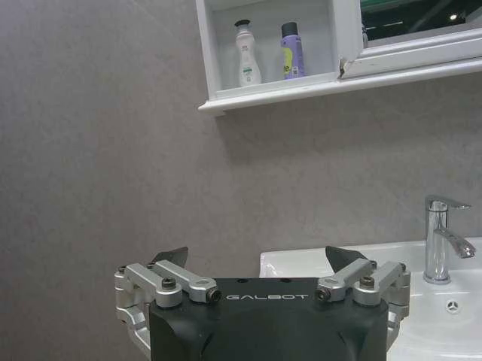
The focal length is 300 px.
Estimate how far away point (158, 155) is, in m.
0.791
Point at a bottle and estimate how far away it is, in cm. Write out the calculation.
Pixel: (250, 74)
Opposite edges: (245, 19), (250, 84)
Span in the image = √((250 - 245)² + (84 - 19)²) = 65 px
True span ≈ 14.4 cm
Depth = focal length × true span / span in the image = 300 × 14.4 / 65 = 66.5 cm
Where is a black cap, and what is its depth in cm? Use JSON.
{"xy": [290, 28], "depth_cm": 62.7}
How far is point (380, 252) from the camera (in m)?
0.703
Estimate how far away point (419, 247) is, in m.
0.691
